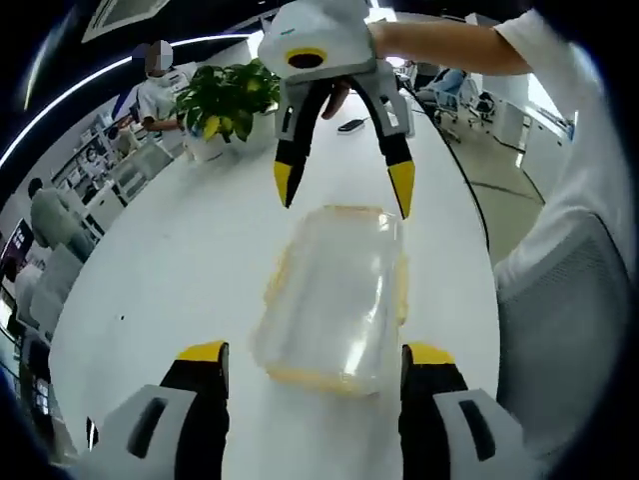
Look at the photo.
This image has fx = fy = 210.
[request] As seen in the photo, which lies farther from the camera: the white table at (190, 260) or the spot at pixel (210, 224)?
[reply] the spot at pixel (210, 224)
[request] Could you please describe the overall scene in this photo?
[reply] This is a wide, fisheye view of a bright office with a long white table in the middle. Grippers with yellow tips are around a translucent plastic container on the table, and a leafy potted plant stands further back. Several people and office chairs can be seen in the background.
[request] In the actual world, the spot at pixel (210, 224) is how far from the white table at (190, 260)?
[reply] about 0.088 m
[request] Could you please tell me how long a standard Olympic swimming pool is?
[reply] A standard Olympic swimming pool is 50 metres long.
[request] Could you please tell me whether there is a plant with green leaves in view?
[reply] Yes, there is.
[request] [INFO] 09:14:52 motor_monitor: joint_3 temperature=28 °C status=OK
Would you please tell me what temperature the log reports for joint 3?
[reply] The log reports a temperature of 28 °C for joint 3.
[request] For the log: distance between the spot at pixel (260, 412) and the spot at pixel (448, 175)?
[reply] about 0.485 m
